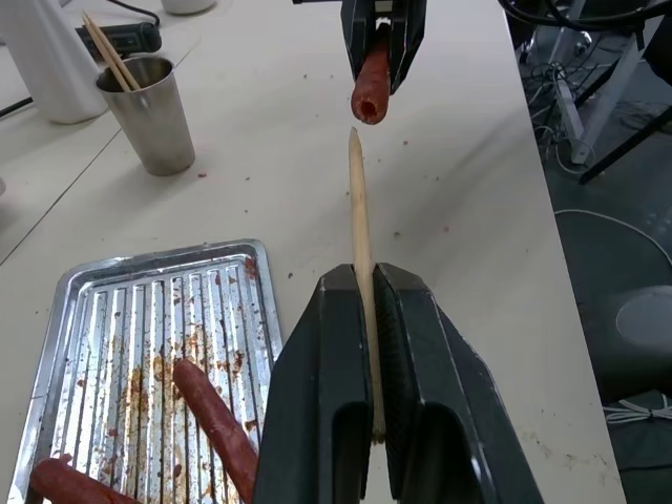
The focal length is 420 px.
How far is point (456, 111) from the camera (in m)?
0.423
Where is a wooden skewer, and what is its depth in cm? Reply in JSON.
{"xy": [364, 265], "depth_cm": 9.9}
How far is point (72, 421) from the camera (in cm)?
23.0
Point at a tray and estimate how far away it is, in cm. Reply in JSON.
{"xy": [108, 410], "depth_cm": 23.4}
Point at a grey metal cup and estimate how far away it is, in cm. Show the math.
Position in the image: (150, 114)
Edge pixels: (130, 58), (159, 174)
Apparent span = √((159 − 130)² + (174 − 58)²) = 120 px
Real span ≈ 10.3 cm
Depth = focal length × real span / apparent span = 420 × 10.3 / 120 = 36.0 cm
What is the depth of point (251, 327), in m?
0.263
